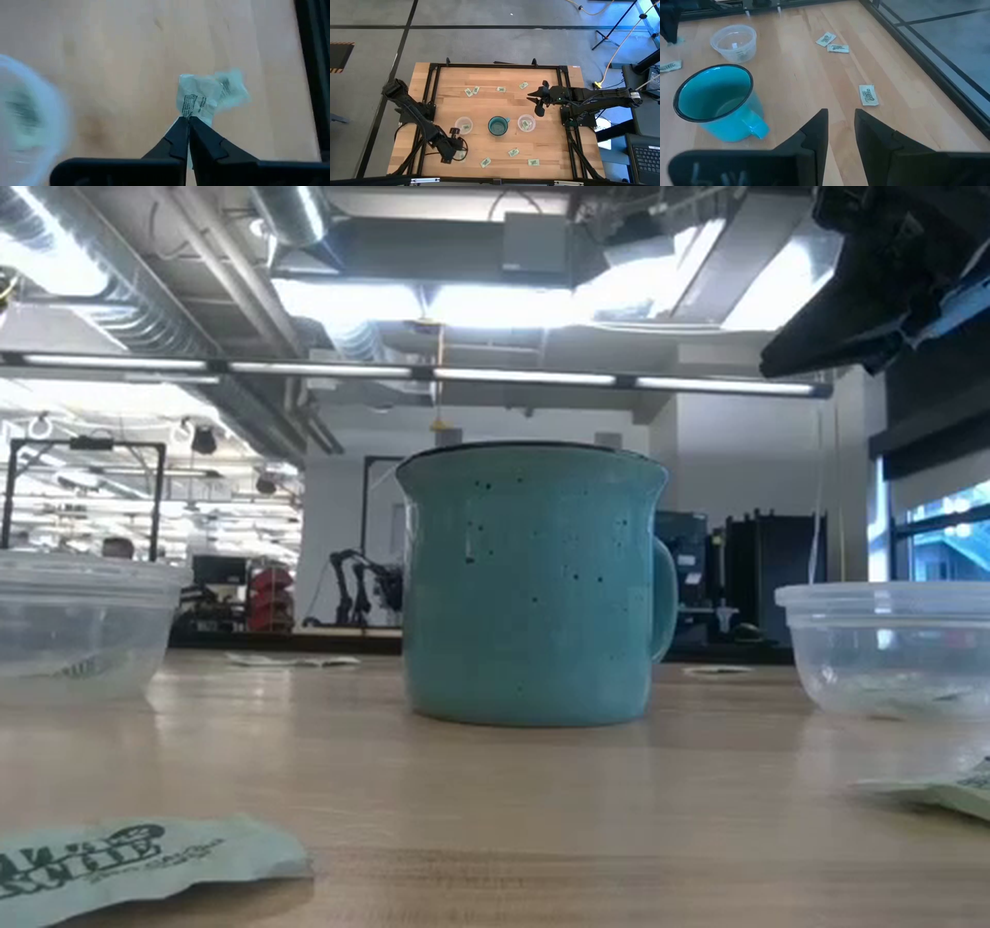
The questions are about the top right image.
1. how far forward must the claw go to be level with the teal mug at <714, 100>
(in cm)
19.0
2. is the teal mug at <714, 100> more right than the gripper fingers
nope
